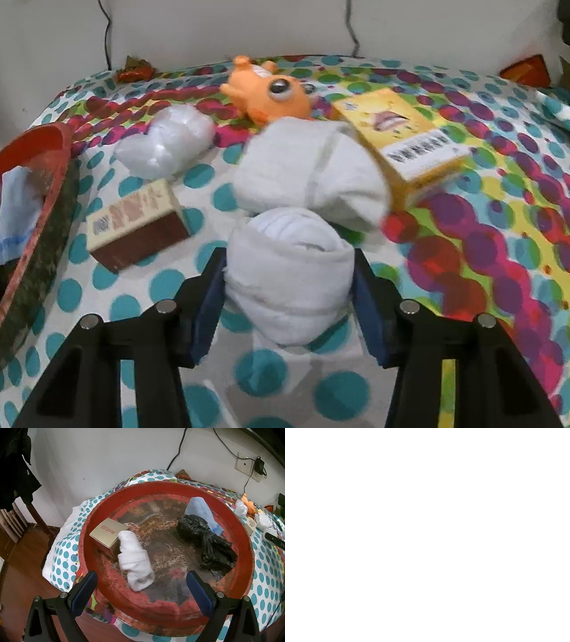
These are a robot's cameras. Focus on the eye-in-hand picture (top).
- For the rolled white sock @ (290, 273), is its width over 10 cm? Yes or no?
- No
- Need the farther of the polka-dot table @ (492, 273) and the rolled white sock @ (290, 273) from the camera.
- The polka-dot table
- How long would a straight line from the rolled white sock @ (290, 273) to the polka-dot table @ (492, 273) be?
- ~11.9 cm
